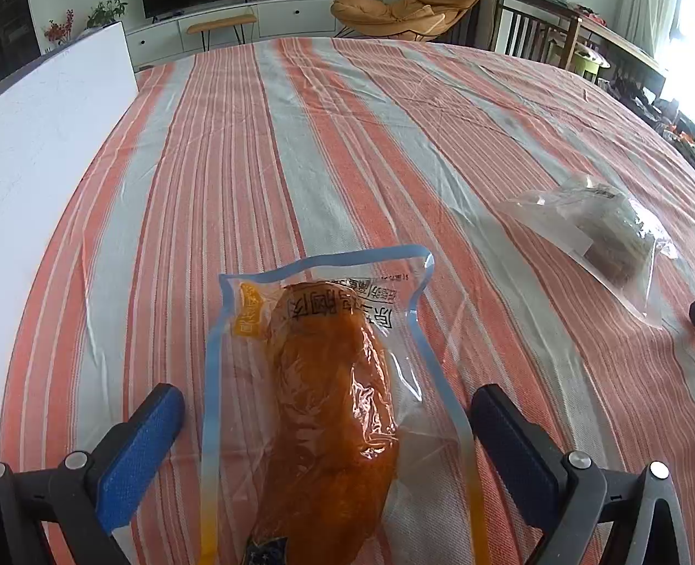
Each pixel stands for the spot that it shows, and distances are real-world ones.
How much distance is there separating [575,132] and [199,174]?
0.358 meters

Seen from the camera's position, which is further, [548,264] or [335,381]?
[548,264]

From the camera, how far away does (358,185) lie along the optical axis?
180 mm

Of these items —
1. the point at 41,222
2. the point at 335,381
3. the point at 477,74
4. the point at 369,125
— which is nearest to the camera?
the point at 335,381

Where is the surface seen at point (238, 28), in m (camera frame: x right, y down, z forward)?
(-0.749, -1.843, 1.841)

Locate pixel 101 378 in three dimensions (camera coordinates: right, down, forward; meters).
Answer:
(-0.098, 0.038, 0.105)

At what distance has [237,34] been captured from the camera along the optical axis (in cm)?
187.4

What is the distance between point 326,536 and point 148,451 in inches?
2.11

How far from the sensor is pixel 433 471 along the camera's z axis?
95 millimetres

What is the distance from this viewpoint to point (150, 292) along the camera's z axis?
131 millimetres

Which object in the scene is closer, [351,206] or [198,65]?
[351,206]

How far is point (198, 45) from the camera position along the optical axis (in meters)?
1.840

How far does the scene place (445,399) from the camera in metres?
0.111

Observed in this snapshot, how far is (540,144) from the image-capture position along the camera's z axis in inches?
9.42

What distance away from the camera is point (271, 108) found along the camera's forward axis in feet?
0.788

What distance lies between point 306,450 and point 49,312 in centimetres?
15.0

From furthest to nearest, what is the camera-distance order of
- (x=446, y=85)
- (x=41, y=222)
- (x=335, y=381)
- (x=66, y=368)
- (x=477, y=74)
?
(x=477, y=74)
(x=446, y=85)
(x=41, y=222)
(x=66, y=368)
(x=335, y=381)

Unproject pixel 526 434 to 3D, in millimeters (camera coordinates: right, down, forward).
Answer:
(48, 40, 74)

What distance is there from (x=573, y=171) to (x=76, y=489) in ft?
1.071

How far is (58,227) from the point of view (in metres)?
0.156

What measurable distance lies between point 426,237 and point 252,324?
0.090 m

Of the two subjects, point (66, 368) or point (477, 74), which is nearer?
point (66, 368)

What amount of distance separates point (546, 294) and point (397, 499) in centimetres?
11.3
